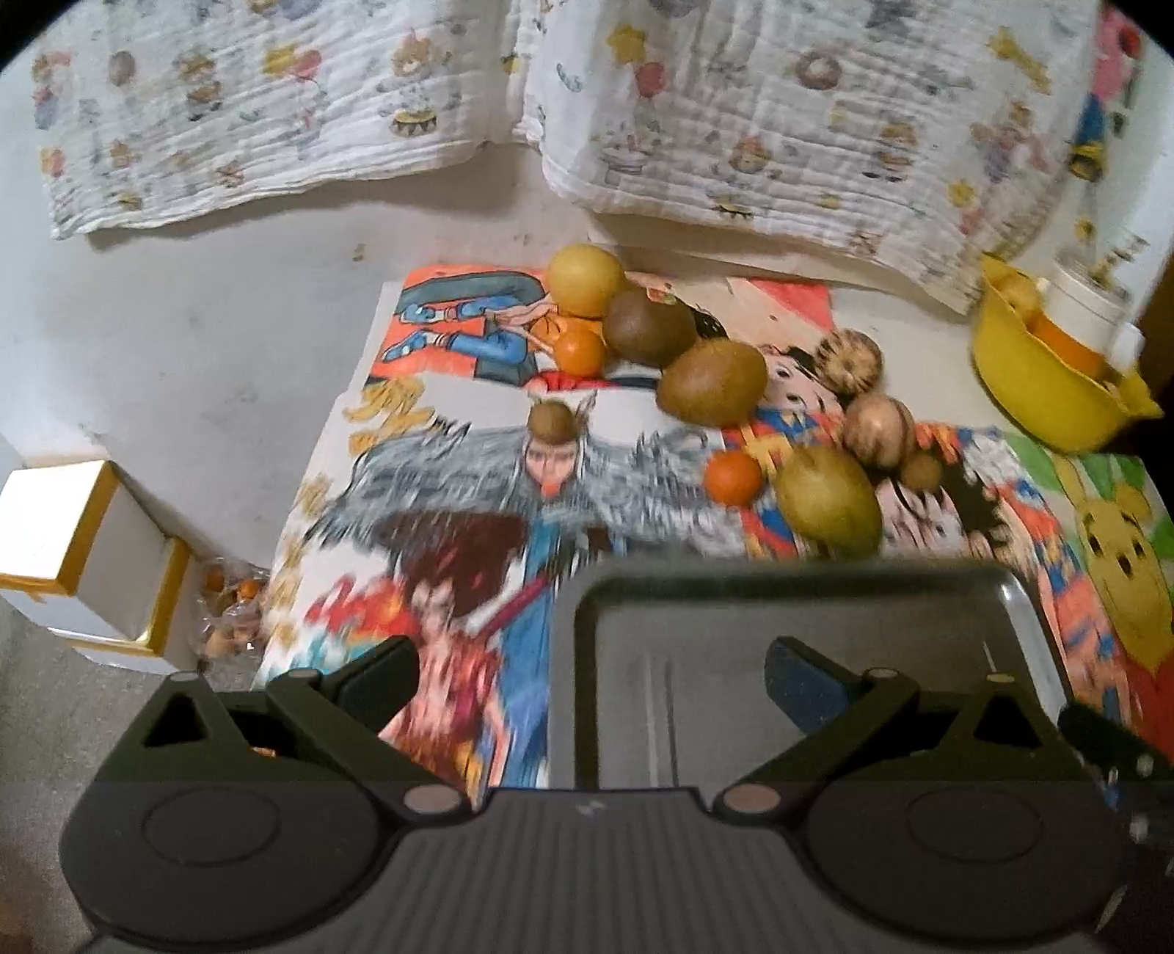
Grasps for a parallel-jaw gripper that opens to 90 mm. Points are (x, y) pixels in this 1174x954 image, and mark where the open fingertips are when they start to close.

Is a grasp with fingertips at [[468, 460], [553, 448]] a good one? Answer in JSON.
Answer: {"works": false, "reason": "slips"}

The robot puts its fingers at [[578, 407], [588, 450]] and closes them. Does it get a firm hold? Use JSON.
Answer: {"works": false, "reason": "slips"}

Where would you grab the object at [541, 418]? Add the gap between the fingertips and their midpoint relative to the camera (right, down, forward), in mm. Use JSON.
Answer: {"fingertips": [[510, 438], [591, 421]], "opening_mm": 51, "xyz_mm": [-25, -48, 324]}

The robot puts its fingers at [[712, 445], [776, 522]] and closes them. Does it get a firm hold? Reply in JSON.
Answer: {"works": false, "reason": "blocked"}

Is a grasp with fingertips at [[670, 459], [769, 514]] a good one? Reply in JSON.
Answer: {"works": false, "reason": "blocked"}

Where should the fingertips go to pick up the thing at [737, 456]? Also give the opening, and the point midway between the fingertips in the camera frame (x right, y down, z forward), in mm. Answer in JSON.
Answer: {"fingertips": [[719, 445], [742, 532]], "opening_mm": 64, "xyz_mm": [79, -13, 306]}

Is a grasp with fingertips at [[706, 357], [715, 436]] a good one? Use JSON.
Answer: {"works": true}

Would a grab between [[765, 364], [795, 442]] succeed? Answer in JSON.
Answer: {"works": false, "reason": "slips"}

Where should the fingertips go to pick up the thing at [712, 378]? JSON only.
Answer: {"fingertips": [[645, 391], [774, 404]]}

